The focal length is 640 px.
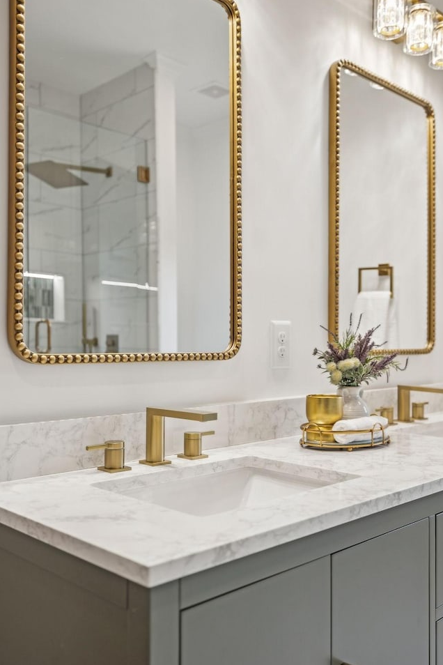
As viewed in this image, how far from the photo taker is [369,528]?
102 centimetres

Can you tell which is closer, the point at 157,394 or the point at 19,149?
the point at 19,149

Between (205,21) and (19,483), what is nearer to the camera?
(19,483)

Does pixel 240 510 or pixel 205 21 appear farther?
pixel 205 21

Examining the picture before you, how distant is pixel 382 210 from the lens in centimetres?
204

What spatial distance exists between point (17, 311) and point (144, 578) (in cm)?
61

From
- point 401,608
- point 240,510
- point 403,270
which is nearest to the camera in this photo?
point 240,510

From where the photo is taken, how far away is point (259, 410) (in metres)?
1.58

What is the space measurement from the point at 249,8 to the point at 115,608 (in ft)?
4.71

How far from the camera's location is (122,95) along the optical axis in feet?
4.45

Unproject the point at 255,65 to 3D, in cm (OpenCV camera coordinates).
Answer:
(9, -68, 162)

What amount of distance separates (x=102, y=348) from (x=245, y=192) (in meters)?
0.56

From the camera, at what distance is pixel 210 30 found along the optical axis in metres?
1.50

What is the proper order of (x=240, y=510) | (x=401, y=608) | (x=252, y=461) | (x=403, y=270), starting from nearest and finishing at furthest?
(x=240, y=510) → (x=401, y=608) → (x=252, y=461) → (x=403, y=270)

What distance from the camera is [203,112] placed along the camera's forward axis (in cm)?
148

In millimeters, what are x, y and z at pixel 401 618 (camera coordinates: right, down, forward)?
(306, 485, 1085)

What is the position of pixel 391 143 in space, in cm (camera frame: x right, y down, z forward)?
(56, -62, 209)

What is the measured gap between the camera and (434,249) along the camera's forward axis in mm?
2305

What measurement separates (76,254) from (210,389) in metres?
0.44

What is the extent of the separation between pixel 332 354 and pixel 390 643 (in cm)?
73

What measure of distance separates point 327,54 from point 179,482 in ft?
4.29

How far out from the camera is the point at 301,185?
1.75 meters

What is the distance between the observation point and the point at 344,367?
158 centimetres
